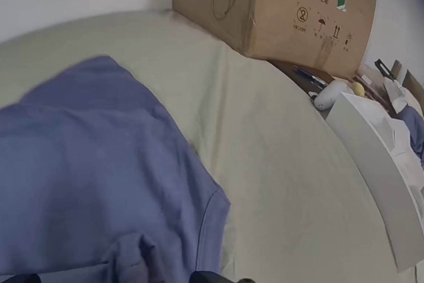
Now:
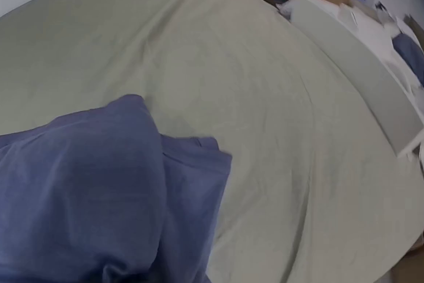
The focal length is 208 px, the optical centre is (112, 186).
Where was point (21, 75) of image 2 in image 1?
[27, 174]
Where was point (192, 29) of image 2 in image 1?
[248, 146]
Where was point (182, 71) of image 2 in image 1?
[250, 232]
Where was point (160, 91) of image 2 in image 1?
[229, 267]
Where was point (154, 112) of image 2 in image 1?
out of view
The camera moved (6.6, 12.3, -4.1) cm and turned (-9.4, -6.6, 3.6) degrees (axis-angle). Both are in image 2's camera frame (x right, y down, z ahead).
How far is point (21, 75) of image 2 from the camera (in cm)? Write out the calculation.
Match in image 1: (27, 174)
Lens distortion: too large to triangulate
Depth ≈ 26.8 cm
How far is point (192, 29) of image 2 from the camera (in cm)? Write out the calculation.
Match in image 1: (248, 146)
Lens distortion: too large to triangulate
Depth ≈ 21.4 cm
